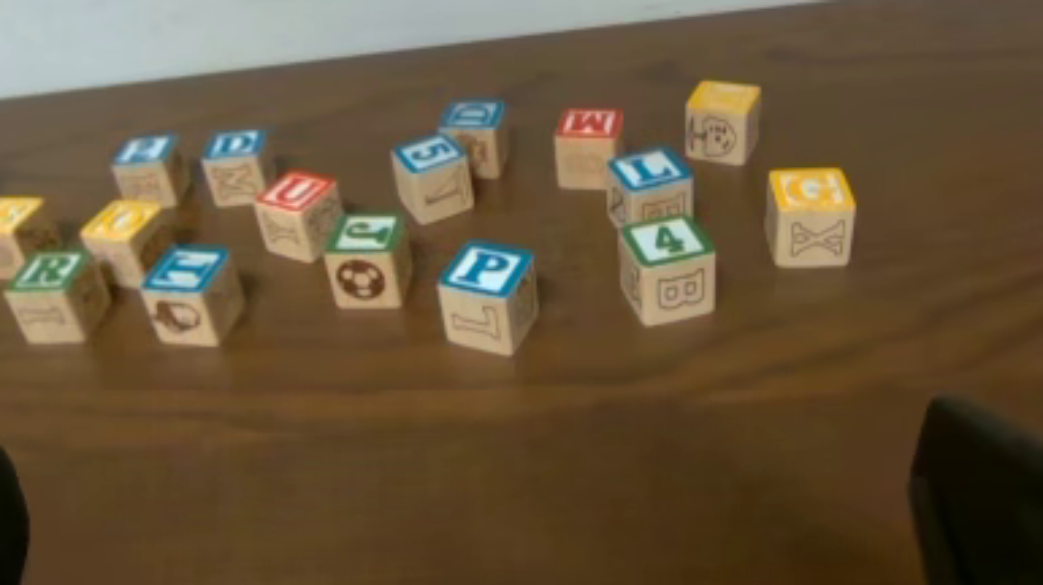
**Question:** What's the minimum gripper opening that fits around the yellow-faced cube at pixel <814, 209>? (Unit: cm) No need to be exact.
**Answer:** ~3 cm

